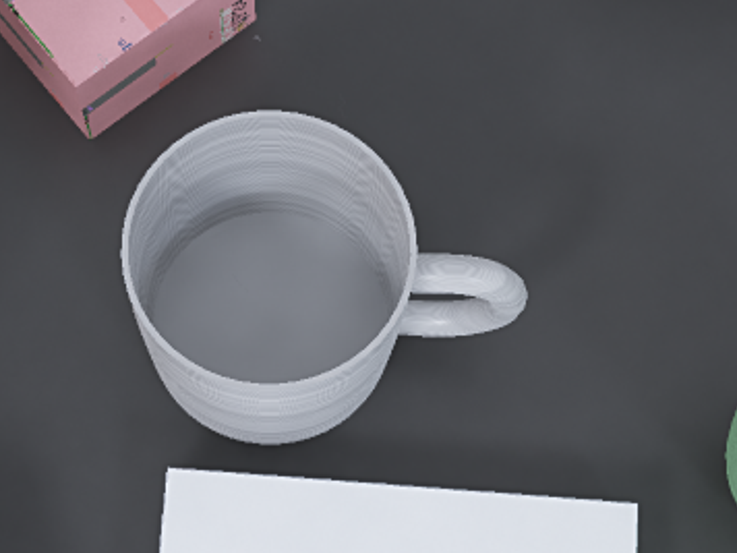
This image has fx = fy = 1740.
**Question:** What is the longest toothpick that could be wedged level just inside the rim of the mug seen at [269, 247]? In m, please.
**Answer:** 0.071 m

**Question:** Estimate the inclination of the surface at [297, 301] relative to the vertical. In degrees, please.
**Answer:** 90 deg

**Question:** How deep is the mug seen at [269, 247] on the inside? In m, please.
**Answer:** 0.065 m

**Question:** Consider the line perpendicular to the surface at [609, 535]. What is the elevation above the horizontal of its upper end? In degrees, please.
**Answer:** 90 deg

